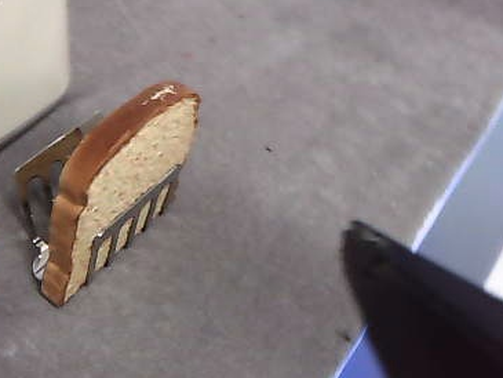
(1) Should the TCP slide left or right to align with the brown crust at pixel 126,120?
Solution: left
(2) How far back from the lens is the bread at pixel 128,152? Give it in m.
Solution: 0.323 m
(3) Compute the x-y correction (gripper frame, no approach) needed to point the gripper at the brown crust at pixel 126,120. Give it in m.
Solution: left 0.022 m, down 0.040 m
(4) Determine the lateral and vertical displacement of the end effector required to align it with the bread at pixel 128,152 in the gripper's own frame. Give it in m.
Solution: left 0.021 m, down 0.058 m
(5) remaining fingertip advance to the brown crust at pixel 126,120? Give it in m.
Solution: 0.180 m
